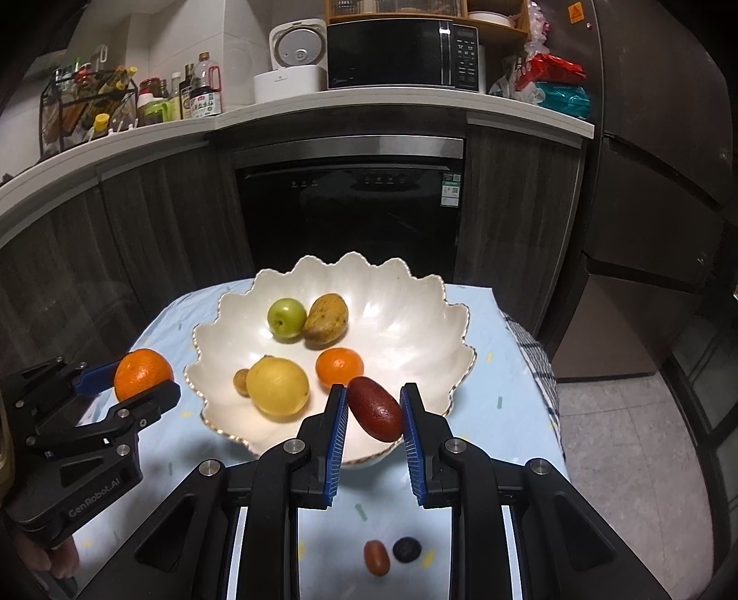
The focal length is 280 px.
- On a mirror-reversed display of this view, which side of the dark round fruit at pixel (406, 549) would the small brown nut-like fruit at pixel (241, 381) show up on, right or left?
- Right.
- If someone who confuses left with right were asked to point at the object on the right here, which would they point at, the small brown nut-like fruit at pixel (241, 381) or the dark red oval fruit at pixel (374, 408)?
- The small brown nut-like fruit.
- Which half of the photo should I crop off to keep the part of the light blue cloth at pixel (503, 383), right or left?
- Left.
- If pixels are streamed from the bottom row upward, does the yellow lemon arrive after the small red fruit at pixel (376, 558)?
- Yes.
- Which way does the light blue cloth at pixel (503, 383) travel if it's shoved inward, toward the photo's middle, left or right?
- Left.
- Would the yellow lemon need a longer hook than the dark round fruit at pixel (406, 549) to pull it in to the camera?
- Yes.
